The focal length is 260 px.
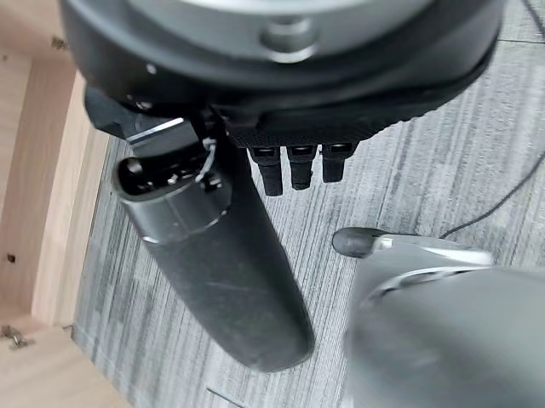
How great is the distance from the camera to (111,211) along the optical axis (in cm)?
86.2

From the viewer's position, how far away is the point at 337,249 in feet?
1.942

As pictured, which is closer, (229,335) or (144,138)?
(144,138)

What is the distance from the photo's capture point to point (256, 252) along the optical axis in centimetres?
9.1

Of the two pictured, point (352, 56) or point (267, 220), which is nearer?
point (352, 56)

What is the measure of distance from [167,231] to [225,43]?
5.2cm

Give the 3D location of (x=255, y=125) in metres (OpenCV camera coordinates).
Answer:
(-0.004, -0.022, 0.065)

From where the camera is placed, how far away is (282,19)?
46mm

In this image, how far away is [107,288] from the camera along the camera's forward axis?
2.886 feet

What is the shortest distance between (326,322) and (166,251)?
2.023 ft

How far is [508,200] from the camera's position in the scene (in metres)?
0.505

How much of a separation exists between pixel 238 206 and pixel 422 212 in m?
0.575

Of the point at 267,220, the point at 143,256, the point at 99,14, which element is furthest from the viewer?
the point at 143,256

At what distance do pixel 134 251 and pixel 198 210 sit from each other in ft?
2.843

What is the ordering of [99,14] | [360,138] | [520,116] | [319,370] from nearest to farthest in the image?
1. [99,14]
2. [360,138]
3. [520,116]
4. [319,370]

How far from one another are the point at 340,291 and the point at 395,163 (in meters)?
0.318

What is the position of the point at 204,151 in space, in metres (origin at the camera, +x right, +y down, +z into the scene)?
(-0.018, -0.017, 0.070)

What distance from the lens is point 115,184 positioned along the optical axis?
0.236 feet

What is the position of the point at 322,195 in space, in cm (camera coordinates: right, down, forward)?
(12.2, -4.2, 61.7)

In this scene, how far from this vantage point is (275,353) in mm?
109

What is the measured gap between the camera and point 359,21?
4.9 cm

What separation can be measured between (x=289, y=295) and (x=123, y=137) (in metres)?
0.085

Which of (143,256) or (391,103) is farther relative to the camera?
(143,256)
